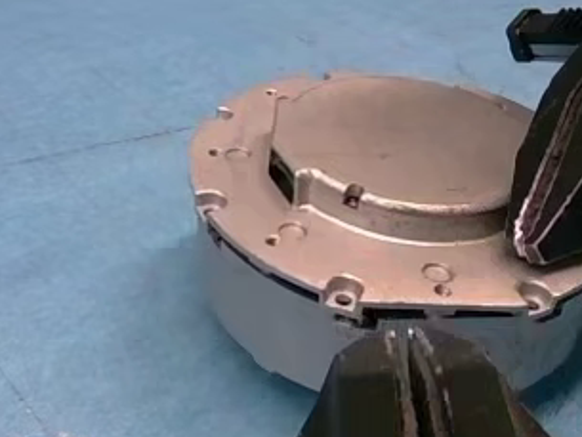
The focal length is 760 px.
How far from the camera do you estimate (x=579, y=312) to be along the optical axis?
0.142 m

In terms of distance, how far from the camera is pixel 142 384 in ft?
0.524

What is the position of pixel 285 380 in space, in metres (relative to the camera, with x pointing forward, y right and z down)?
(0.161, -0.001, 0.035)

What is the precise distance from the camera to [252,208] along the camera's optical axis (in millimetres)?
148

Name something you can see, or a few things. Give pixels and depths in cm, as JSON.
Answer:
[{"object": "motor housing", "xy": [277, 327], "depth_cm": 14.0}, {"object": "lid", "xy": [390, 155], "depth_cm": 15.8}]

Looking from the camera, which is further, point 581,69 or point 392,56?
point 392,56

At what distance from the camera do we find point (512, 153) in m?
0.160

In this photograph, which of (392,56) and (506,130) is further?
(392,56)

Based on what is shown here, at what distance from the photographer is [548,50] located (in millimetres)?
191

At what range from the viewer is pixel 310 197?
153 millimetres

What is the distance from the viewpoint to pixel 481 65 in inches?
11.76

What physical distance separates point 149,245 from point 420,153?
0.077 m

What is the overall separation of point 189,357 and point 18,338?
39 mm

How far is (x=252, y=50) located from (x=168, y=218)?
4.09 inches

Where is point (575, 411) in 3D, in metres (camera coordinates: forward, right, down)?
(0.156, 0.061, 0.041)

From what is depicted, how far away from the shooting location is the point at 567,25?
185mm

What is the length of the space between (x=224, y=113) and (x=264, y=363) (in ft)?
0.192

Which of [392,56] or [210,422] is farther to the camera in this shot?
[392,56]
